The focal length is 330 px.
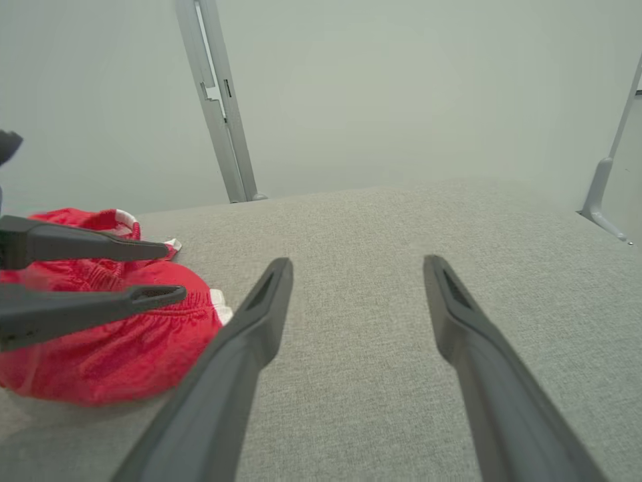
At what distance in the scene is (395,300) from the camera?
27.5 centimetres

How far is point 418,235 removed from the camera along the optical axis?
357mm

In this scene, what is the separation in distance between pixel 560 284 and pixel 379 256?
16.3cm

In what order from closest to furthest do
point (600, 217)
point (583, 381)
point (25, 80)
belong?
point (583, 381) < point (25, 80) < point (600, 217)

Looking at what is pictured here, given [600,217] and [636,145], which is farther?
[636,145]

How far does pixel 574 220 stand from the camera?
0.368 metres

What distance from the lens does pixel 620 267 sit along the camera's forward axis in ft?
0.946

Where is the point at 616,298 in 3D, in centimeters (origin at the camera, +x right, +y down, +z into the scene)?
(25.0, 4.9, 25.6)

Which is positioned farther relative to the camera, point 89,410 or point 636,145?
point 636,145

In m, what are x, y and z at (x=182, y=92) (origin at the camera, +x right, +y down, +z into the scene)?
(-0.284, -0.307, 0.698)

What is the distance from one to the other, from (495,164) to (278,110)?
1.864 ft

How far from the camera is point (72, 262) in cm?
23.1

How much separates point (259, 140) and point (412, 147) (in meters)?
0.368

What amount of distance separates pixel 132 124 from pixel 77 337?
654 mm

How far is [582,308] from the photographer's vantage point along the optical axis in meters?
0.250

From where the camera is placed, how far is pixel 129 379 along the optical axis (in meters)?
0.210

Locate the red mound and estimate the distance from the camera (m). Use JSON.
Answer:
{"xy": [113, 361], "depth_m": 0.212}

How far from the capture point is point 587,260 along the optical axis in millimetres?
299
